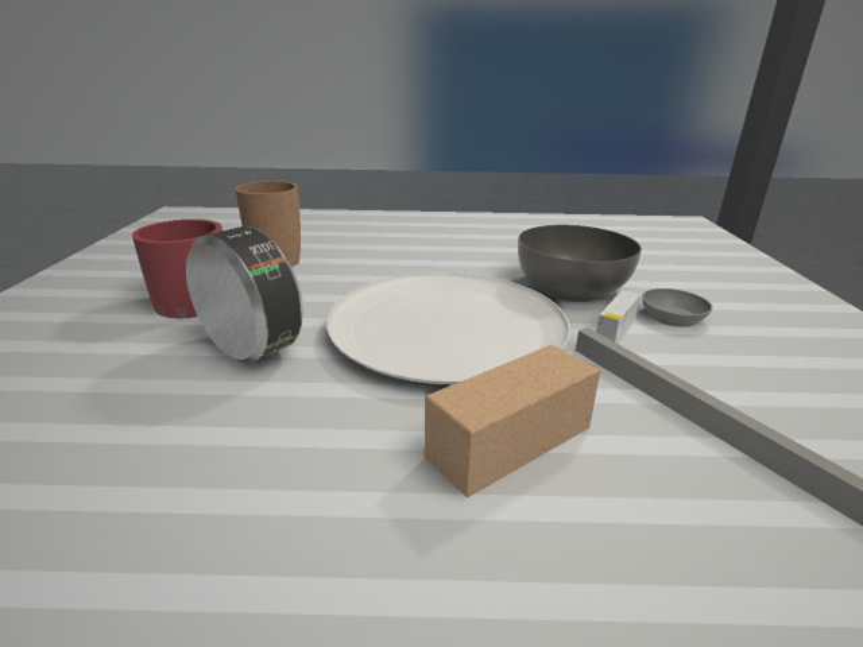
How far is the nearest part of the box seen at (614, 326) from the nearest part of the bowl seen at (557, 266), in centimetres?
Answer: 1 centimeter.
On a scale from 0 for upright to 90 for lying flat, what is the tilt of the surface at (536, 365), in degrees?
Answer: 90°.
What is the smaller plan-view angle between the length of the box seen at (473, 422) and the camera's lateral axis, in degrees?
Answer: 36°.
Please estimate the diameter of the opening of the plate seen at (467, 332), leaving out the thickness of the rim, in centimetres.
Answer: 17 centimeters.
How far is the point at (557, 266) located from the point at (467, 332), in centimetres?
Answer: 9 centimeters.
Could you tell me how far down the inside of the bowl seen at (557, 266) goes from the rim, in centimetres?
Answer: 4 centimeters.
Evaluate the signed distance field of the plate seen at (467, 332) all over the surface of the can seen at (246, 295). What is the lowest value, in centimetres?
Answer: 2 centimeters.
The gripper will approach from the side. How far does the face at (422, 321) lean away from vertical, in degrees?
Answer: 90°.
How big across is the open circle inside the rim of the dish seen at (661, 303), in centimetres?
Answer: 5 centimeters.
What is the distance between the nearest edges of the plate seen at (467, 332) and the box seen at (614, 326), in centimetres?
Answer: 2 centimeters.
